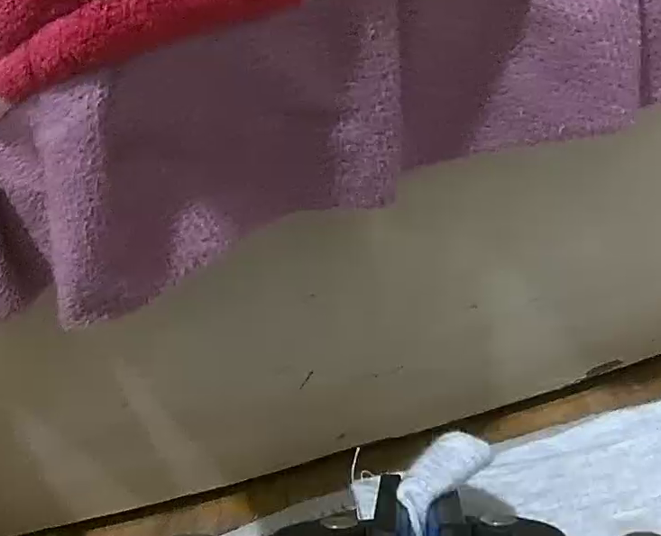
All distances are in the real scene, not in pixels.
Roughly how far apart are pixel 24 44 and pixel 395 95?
7.9cm

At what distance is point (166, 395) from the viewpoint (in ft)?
0.64

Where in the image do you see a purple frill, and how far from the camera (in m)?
(313, 118), 0.141 m

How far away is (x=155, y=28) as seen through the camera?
0.12m

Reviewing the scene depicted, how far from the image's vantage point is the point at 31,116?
13.0cm

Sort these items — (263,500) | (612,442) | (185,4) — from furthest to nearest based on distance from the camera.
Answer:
(263,500), (612,442), (185,4)

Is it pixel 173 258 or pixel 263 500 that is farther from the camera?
pixel 263 500

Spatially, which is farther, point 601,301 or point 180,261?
point 601,301

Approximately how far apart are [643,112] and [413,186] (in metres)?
0.06

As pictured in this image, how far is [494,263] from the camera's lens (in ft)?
0.58

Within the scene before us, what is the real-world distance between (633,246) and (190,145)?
120 millimetres

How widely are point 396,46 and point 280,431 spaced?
0.395 feet

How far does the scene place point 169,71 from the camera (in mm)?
128

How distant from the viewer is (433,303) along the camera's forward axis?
7.16 inches

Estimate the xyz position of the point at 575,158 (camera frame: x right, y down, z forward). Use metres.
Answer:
(0.060, -0.028, 0.160)

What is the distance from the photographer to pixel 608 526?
5.99 inches

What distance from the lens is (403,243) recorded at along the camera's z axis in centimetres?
17.1

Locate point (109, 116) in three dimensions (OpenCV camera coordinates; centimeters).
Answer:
(-4.4, -3.1, 12.8)
